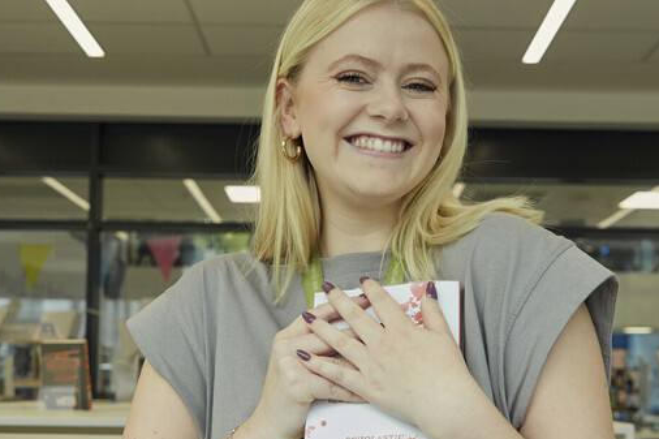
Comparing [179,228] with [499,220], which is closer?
[499,220]

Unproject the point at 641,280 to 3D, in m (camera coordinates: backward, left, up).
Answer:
(-6.37, -2.09, -0.41)

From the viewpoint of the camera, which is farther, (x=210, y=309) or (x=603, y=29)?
(x=603, y=29)

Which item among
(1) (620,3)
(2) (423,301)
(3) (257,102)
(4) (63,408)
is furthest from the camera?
(3) (257,102)

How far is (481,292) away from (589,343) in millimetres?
115

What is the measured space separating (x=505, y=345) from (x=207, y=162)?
18.7 ft

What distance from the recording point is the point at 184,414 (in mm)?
976

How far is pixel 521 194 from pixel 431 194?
170mm

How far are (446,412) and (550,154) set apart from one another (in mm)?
5917

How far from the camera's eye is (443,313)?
886 millimetres

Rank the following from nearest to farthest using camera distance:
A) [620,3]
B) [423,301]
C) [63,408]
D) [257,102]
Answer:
[423,301] < [63,408] < [620,3] < [257,102]

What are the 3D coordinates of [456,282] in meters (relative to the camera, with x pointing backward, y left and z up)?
(-0.90, -0.12, -0.06)

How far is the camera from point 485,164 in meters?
6.42

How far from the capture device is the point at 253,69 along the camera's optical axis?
613cm

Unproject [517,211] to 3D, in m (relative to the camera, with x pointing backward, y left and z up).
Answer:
(-1.02, -0.20, 0.01)

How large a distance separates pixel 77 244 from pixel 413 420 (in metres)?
5.93

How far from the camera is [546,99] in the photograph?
6419 millimetres

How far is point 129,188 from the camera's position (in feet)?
21.3

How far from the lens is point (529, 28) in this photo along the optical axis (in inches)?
212

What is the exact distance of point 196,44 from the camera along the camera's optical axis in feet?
18.8

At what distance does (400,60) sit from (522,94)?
18.4 ft

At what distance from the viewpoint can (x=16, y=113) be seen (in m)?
6.40

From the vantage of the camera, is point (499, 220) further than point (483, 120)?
No
